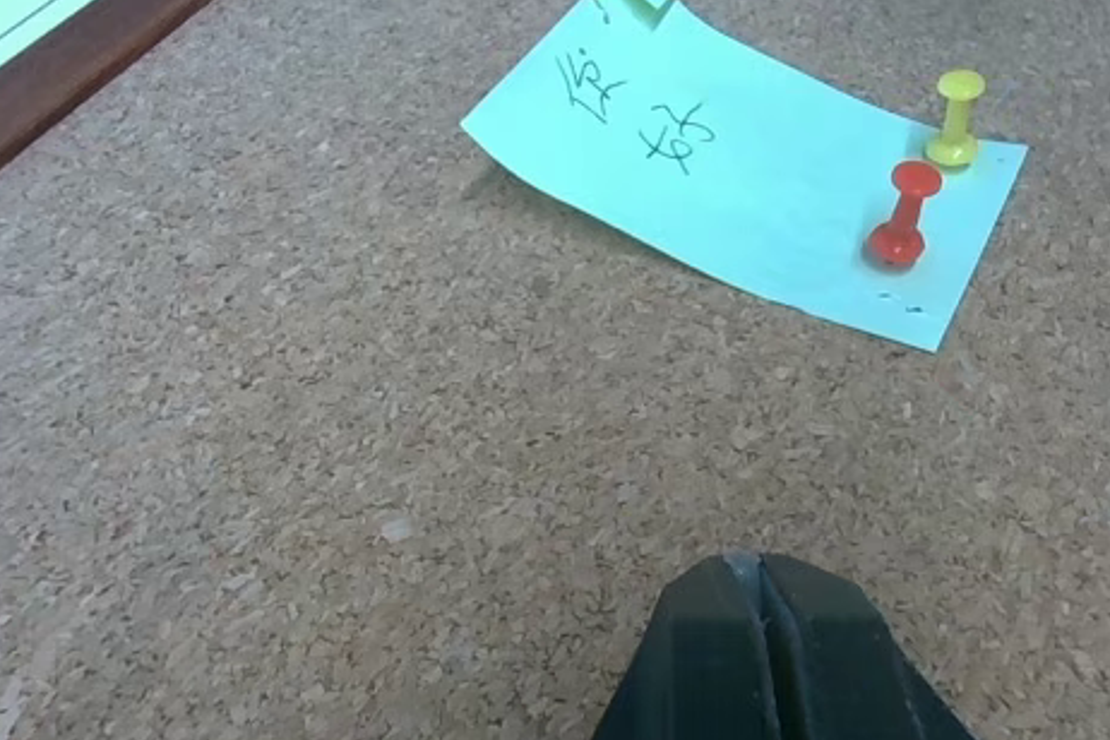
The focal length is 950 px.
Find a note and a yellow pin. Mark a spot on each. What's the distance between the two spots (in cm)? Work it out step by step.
Note: at (729, 164), depth ~ 15.1 cm
Yellow pin: at (957, 116), depth ~ 14.3 cm
Offset in the image plane ~ 3.5 cm
Depth offset = 15.1 - 14.3 = 0.8 cm
Total distance = sqrt(offset in the image plane**2 + depth offset**2) = sqrt(3.5**2 + 0.8**2) = 3.6 cm
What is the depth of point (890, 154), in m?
0.15
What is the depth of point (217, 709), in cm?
9.9
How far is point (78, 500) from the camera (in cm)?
11.4
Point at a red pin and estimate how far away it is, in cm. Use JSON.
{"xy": [902, 207], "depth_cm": 13.0}
